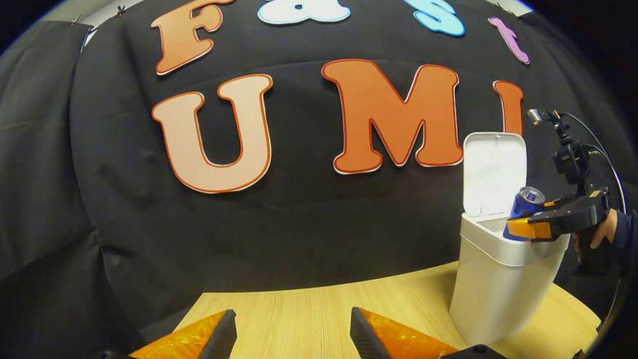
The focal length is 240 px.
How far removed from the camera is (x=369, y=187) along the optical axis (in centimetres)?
55.8

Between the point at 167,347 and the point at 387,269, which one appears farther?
the point at 387,269

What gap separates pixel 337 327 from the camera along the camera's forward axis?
1.455ft

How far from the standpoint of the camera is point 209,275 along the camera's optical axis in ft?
1.828

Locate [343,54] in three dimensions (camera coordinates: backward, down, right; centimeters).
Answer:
(-47.8, -33.8, 6.7)

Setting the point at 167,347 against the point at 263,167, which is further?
the point at 263,167

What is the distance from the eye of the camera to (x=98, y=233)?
0.360 meters

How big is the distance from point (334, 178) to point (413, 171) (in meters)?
0.208

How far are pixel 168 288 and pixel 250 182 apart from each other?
1.513ft

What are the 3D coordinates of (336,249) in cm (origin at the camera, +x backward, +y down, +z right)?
(-58.8, 20.8, 5.0)

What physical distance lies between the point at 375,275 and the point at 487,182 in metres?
0.436

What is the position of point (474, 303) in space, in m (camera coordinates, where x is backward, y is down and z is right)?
(-0.323, 0.254, 0.320)

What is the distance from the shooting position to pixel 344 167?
21.12 inches

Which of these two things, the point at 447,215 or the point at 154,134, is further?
the point at 447,215

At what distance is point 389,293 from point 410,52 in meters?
0.742

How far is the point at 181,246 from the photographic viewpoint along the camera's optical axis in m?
0.523

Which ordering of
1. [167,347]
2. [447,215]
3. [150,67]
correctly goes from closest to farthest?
[167,347] → [150,67] → [447,215]

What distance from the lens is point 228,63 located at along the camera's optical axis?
448 mm

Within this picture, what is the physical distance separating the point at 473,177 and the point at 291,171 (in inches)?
16.33

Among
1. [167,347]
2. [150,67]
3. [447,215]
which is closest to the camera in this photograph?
[167,347]

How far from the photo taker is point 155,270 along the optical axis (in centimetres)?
49.7

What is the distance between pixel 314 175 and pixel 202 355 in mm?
478

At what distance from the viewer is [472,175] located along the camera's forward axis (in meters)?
0.441
